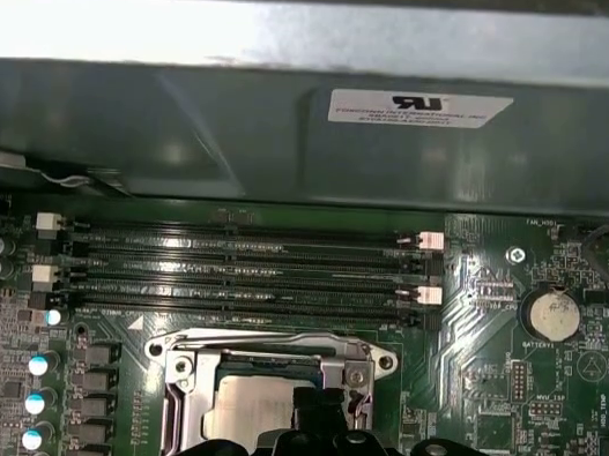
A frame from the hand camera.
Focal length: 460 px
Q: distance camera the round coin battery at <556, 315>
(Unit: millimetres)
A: Approximately 184 mm.
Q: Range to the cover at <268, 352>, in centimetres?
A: I'd estimate 18.3 cm.
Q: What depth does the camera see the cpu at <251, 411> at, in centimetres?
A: Estimated at 17.7 cm.
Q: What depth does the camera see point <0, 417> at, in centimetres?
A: It's roughly 18.1 cm from the lens.
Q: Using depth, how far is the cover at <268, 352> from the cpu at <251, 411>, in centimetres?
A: Looks like 2.3 cm.
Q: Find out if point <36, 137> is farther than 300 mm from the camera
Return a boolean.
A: false
